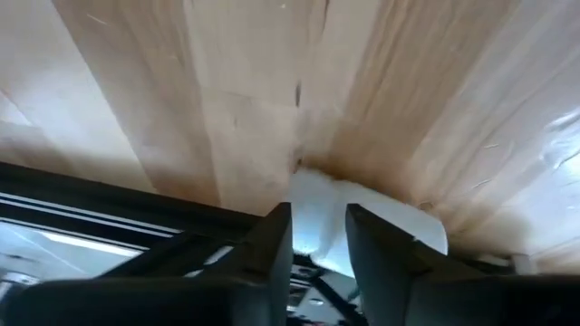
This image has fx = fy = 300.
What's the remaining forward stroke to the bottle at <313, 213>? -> About 2.0 cm
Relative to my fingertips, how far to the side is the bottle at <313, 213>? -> Left by 0.3 cm
